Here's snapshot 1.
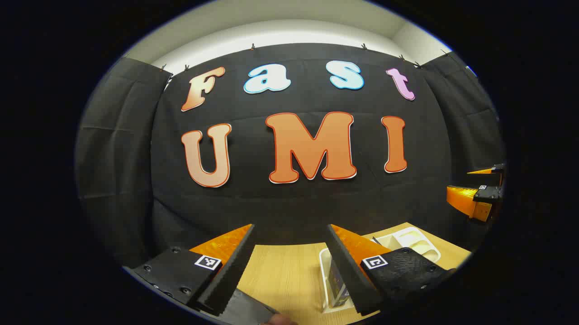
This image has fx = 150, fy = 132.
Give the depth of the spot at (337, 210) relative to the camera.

24.3 inches

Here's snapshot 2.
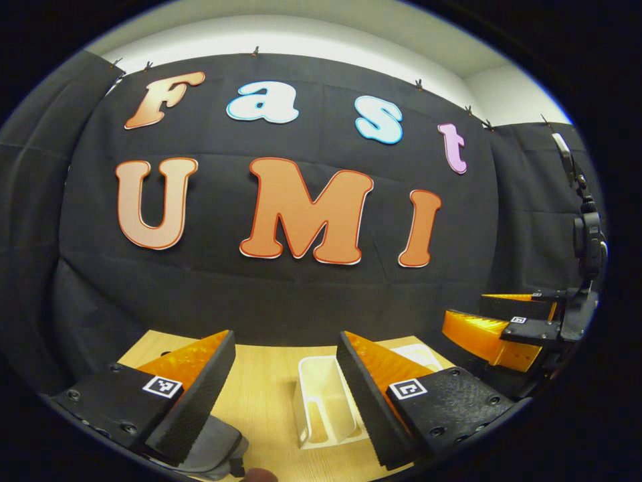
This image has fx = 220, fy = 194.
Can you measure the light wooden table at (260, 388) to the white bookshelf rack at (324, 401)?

7.8 inches

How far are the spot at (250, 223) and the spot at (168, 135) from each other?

18.6 inches

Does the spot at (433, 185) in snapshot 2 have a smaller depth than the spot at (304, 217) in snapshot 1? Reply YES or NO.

NO

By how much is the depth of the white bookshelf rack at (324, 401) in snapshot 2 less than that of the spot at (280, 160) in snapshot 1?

8.6 inches

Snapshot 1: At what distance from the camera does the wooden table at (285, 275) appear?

16.4 inches

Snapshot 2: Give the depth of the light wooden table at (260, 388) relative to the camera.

17.8 inches

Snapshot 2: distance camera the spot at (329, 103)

24.2 inches

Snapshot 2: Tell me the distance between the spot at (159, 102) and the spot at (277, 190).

25.7 inches

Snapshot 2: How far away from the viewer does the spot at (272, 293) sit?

26.0 inches

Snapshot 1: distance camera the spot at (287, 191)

24.4 inches

